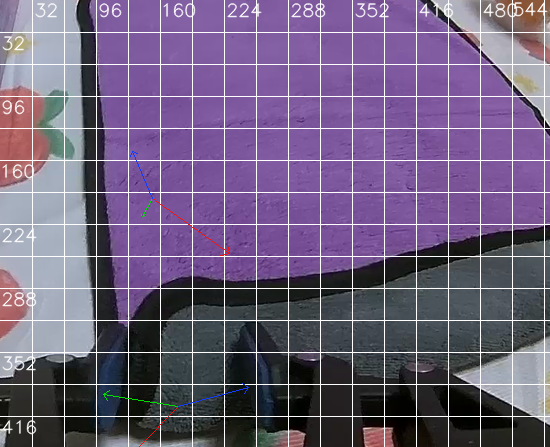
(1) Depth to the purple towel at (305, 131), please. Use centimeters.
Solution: 25.3 cm.
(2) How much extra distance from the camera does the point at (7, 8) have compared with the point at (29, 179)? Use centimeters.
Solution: 5.5 cm.
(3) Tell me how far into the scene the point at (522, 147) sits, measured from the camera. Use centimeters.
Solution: 28.3 cm.
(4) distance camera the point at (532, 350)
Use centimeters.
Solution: 19.6 cm.
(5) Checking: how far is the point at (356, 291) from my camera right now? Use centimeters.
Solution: 18.6 cm.
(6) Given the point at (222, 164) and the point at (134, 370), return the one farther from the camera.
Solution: The point at (222, 164).
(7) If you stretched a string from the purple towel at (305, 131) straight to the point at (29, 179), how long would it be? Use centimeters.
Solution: 13.7 cm.
